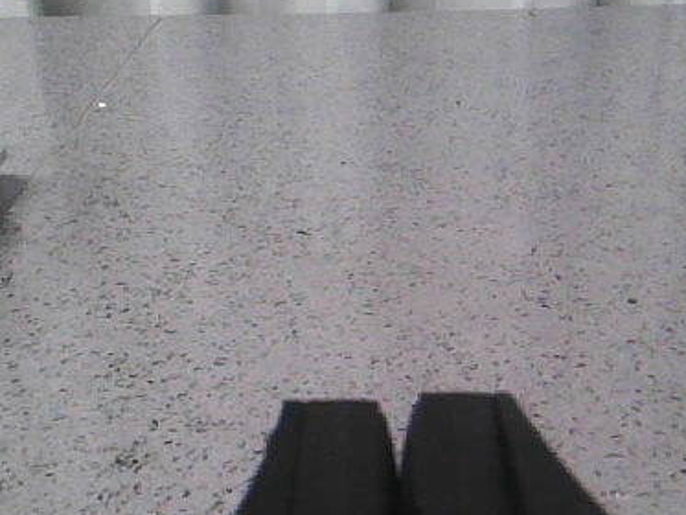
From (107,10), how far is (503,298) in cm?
49.4

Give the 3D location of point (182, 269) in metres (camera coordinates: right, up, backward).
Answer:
(-0.059, -0.004, -0.336)

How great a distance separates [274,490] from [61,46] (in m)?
0.563

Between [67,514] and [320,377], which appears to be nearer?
[67,514]

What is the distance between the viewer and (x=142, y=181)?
407 mm

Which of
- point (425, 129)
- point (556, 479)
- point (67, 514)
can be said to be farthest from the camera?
point (425, 129)

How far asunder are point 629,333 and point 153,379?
150 millimetres

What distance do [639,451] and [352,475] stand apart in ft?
0.561

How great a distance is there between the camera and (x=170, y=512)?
22.9 centimetres

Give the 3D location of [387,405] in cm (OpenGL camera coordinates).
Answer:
(1.3, -4.2, -26.2)

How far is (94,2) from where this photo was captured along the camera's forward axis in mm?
693

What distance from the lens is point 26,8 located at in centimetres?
67.1

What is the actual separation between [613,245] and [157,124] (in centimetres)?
24.6

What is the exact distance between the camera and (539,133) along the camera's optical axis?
1.457 ft

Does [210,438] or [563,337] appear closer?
[210,438]

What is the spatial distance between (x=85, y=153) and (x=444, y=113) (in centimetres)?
18.1

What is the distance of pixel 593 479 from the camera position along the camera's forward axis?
0.764 ft

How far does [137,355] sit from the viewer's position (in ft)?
0.946

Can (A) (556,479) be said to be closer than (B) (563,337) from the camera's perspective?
Yes

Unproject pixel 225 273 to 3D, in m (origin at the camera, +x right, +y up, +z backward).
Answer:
(-0.043, -0.006, -0.332)

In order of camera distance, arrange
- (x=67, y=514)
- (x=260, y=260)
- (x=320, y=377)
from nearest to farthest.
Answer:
(x=67, y=514) < (x=320, y=377) < (x=260, y=260)

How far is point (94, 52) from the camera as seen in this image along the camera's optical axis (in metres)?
0.589

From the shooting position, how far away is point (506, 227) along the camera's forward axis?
356 mm
